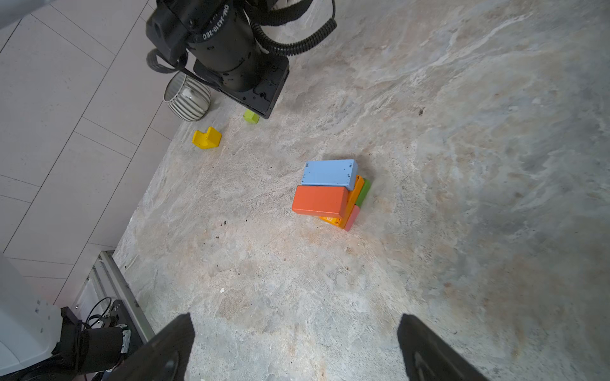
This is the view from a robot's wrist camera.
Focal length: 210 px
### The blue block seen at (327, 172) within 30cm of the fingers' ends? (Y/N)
Y

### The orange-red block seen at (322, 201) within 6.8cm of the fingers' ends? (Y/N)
N

